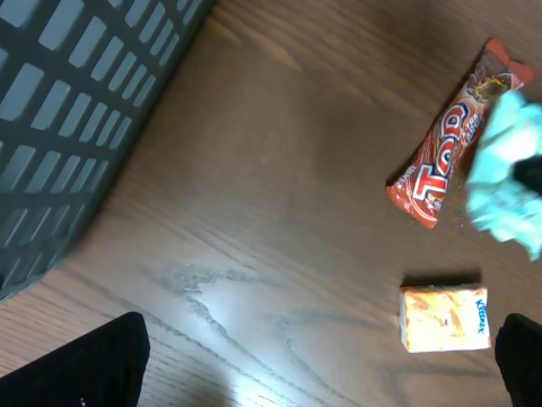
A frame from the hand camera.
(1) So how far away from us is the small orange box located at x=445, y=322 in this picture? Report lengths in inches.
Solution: 12.1 in
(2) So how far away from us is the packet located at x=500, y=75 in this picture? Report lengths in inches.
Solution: 12.7 in
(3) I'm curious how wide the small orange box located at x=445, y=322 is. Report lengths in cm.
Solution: 7.3 cm
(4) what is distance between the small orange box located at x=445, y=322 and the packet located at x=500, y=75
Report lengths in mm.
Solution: 221 mm
